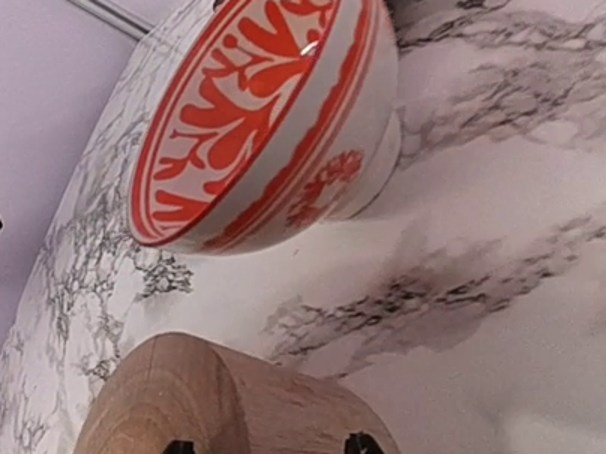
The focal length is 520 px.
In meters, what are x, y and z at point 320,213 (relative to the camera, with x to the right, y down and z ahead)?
(0.005, -0.004, 0.141)

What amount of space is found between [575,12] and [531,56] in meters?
0.020

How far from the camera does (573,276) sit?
105mm

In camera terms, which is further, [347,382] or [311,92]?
[347,382]

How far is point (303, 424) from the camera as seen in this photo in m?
0.098

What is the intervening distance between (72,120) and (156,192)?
65.5 cm

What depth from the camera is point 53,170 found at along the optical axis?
72.7cm

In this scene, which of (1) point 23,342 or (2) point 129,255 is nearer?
(2) point 129,255

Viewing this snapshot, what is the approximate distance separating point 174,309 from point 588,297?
19.9cm

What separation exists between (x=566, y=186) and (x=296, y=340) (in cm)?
9.9

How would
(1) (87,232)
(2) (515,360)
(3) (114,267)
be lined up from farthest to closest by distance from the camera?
(1) (87,232), (3) (114,267), (2) (515,360)

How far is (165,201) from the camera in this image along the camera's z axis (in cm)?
18.0

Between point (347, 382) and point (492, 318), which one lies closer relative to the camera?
point (492, 318)

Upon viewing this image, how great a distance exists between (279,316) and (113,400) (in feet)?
0.230

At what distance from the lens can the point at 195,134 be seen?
0.202m

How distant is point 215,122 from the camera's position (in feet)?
0.674

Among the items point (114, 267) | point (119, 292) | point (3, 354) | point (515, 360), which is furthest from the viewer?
point (3, 354)

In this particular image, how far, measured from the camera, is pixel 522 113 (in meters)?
0.134

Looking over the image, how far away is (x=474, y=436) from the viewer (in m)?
0.107

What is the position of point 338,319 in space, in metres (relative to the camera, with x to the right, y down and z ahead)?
(0.011, 0.029, 0.160)

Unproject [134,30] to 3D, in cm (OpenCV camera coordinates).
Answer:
(-27.4, -32.1, 77.2)

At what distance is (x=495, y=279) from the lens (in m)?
0.122

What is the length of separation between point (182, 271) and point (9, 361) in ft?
1.503
